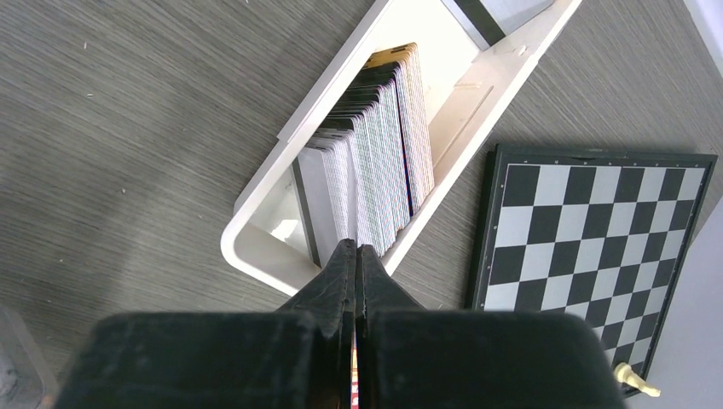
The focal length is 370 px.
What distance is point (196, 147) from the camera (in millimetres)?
223

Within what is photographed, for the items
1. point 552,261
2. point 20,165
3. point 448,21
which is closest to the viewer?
point 20,165

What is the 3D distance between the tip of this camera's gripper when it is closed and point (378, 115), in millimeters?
87

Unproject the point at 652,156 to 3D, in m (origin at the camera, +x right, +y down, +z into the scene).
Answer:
(0.289, -0.050, 0.365)

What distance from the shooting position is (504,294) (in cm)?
33.2

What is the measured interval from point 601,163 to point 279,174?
30.4cm

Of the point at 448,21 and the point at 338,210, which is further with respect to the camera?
the point at 448,21

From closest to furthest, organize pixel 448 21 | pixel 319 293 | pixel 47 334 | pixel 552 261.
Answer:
1. pixel 319 293
2. pixel 47 334
3. pixel 448 21
4. pixel 552 261

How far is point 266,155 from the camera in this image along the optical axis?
24.0 centimetres

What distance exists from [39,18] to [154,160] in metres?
0.084

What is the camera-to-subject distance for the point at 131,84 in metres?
0.203

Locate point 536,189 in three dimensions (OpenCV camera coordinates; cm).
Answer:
(14.8, -1.4, 31.5)

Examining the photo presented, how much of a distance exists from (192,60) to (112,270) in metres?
0.135

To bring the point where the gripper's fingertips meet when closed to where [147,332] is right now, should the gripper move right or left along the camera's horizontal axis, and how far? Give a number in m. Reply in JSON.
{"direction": "left", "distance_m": 0.016}

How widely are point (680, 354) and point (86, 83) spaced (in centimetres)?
65.5

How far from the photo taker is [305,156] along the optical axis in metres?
0.213

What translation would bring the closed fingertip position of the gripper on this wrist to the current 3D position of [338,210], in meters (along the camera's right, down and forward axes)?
(-0.011, -0.014, 0.056)

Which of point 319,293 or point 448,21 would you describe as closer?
point 319,293

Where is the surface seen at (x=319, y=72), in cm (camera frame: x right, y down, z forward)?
(-2.9, -8.7, 24.1)

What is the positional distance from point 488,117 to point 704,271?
46.4 cm

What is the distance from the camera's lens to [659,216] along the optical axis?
39.7 cm

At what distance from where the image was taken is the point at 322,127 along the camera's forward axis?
0.214 metres

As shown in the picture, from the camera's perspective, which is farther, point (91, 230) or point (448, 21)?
point (448, 21)

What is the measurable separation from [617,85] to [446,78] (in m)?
0.199

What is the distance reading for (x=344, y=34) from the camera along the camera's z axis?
240 mm

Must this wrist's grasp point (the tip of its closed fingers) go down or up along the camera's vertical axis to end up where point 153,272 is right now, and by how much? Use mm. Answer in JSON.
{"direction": "down", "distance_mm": 25}

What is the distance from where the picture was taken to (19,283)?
0.675ft
